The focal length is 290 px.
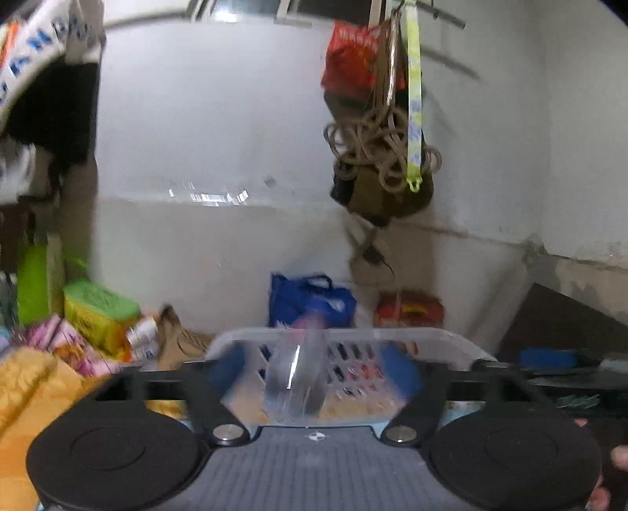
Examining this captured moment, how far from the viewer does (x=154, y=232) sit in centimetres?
84.6

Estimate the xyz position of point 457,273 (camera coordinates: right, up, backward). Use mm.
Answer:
(554, 20, -1030)

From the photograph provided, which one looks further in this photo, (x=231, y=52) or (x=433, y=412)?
(x=231, y=52)

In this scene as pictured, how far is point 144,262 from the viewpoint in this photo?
0.863m

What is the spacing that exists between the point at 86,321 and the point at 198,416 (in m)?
0.945

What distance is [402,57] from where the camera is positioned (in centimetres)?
60.6

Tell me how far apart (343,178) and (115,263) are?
0.796 meters

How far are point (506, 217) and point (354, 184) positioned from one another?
764 millimetres

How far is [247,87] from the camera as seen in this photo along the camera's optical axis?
0.777m

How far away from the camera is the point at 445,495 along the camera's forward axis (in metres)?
0.038

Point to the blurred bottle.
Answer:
(296,377)

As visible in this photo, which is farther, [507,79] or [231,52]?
[507,79]

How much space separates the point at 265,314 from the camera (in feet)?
3.171

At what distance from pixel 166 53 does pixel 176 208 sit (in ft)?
1.895

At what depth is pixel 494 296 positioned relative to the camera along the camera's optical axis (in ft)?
3.552

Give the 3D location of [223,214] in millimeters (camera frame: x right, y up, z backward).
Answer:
(-282, 198, -868)

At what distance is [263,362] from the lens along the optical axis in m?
0.277

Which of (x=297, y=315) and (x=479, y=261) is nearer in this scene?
(x=297, y=315)
